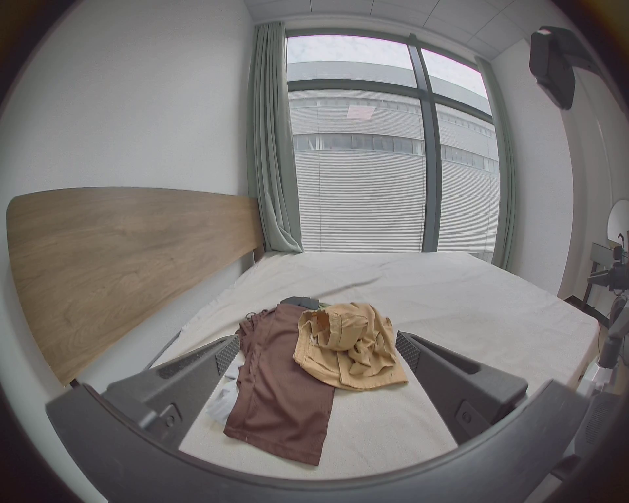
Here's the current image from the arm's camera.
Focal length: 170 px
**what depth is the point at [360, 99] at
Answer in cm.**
I'd say 123.0 centimeters.

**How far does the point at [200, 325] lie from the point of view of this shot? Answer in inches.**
About 19.6 inches from the camera.

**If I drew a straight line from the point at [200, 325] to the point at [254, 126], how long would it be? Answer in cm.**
It's about 147.0 centimeters.

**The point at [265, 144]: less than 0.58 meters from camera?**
No.

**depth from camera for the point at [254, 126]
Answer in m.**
Looks like 1.167 meters.

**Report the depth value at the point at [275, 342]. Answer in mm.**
I'd say 389 millimeters.

